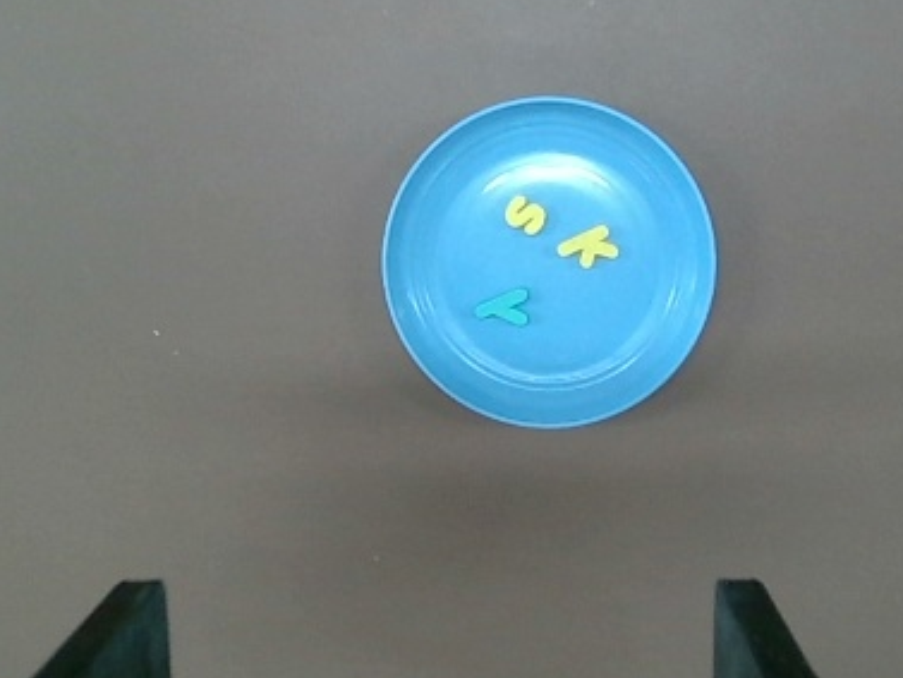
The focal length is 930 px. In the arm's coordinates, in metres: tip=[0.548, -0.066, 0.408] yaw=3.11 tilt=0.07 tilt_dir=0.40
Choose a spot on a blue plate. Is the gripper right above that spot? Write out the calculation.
Blue plate: at (547, 233)
Spot straight below the gripper: (530, 272)
Offset right in the image ~ 0.010 m
Offset up in the image ~ 0.023 m
Image right, in the arm's axes = (cos(yaw), sin(yaw)) = (cos(3.11), sin(3.11)) = (-1.000, 0.032)
Image up, in the arm's axes = (-sin(yaw), cos(yaw)) = (-0.032, -1.000)
Move = offset right * image right + offset up * image up = 0.010 * (-1.000, 0.032) + 0.023 * (-0.032, -1.000) = (-0.011, -0.023) m
New position = tip + move = (0.548, -0.066) + (-0.011, -0.023) = (0.537, -0.089) m
Length of the move = sqrt((-0.011)**2 + (-0.023)**2) = 0.025 m
Lined up (within 0.02 m)? 0.025 >= 0.02, so no
